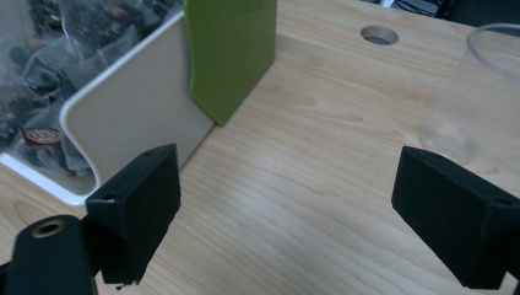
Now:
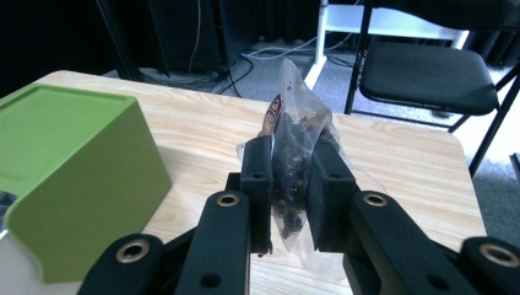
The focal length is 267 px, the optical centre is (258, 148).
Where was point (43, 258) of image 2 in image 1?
[195, 66]
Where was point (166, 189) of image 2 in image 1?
[270, 62]
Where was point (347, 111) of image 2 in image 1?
hidden
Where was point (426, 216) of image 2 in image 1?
out of view
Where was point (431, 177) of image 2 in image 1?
out of view
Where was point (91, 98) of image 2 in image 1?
out of view
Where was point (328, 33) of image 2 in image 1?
out of view
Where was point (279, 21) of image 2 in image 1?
out of view
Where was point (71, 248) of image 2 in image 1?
[211, 72]
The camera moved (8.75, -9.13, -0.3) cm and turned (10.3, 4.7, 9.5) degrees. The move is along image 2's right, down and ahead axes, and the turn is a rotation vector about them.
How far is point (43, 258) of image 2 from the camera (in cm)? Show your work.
Match in image 1: (195, 66)
Lens distortion: small
Corrected for the turn = (195, 66) rotated by (-10.3, -4.7, -9.5) degrees = (165, 128)
Disparity in y = 128 - 258 = -130 px
Pixels from centre = 128 - 148 = -20 px
Depth = (focal length * move down - pixels from centre * move ahead) / disparity = (267 * (-9.13) - (-20) * (-0.3)) / (-130) = (-2437.71 - 6) / (-130) = -2443.71 / (-130) = 18.8 cm
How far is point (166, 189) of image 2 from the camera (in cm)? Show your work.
Match in image 1: (270, 62)
Lens distortion: small
Corrected for the turn = (270, 62) rotated by (-10.3, -4.7, -9.5) degrees = (238, 113)
Disparity in y = 113 - 189 = -76 px
Pixels from centre = 113 - 148 = -35 px
Depth = (focal length * move down - pixels from centre * move ahead) / disparity = (267 * (-9.13) - (-35) * (-0.3)) / (-76) = (-2437.71 - 10.5) / (-76) = -2448.21 / (-76) = 32.2 cm
